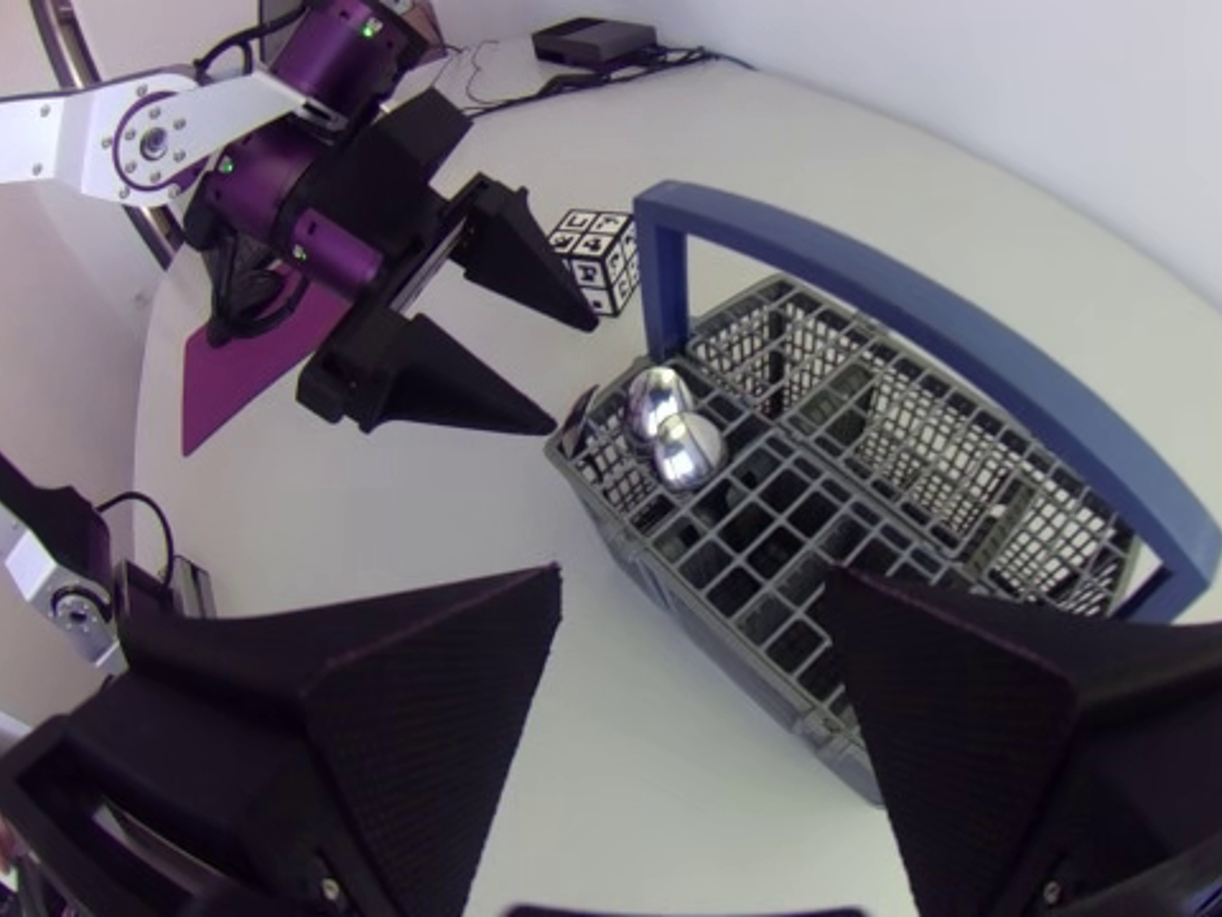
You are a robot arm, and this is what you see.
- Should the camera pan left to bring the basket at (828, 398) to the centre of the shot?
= no
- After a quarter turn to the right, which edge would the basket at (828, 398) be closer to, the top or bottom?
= bottom
